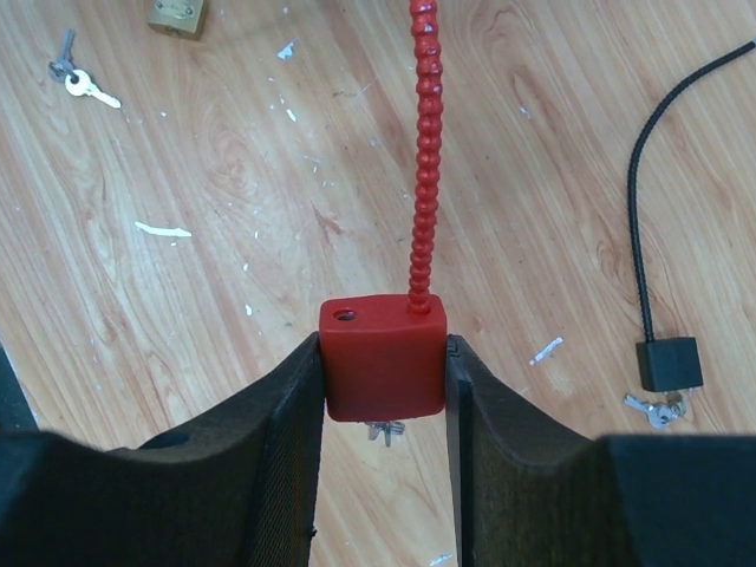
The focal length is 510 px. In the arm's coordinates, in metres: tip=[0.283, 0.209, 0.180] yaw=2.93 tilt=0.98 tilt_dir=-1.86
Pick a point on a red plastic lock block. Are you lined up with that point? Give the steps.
Red plastic lock block: pixel (382, 341)
Spot straight below the gripper: (389, 347)
Error right in the image ≈ -0.004 m
Error up in the image ≈ 0.002 m
Image right, in the arm's axes = (cos(yaw), sin(yaw)) = (cos(2.93), sin(2.93)) = (-0.978, 0.210)
Image up, in the arm's axes = (-sin(yaw), cos(yaw)) = (-0.210, -0.978)
Move = error right × image right + error up × image up = -0.004 × (-0.978, 0.210) + 0.002 × (-0.210, -0.978) = (0.003, -0.003) m
Goal = tip + move = (0.283, 0.209) + (0.003, -0.003) = (0.286, 0.206) m
Distance to move = √(0.003² + (-0.003)²) = 0.004 m
Lined up (within 0.02 m)? 0.004 < 0.02, so yes
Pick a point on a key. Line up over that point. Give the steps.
Key: pixel (82, 88)
Spot straight below the gripper: (389, 347)
Error right in the image ≈ -0.180 m
Error up in the image ≈ 0.155 m
Image right, in the arm's axes = (cos(yaw), sin(yaw)) = (cos(2.93), sin(2.93)) = (-0.978, 0.210)
Image up, in the arm's axes = (-sin(yaw), cos(yaw)) = (-0.210, -0.978)
Move = error right × image right + error up × image up = -0.180 × (-0.978, 0.210) + 0.155 × (-0.210, -0.978) = (0.143, -0.189) m
Goal = tip + move = (0.283, 0.209) + (0.143, -0.189) = (0.426, 0.020) m
Distance to move = √(0.143² + (-0.189)²) = 0.237 m
Lined up to begin with (within 0.02 m)? 0.237 ≥ 0.02, so no
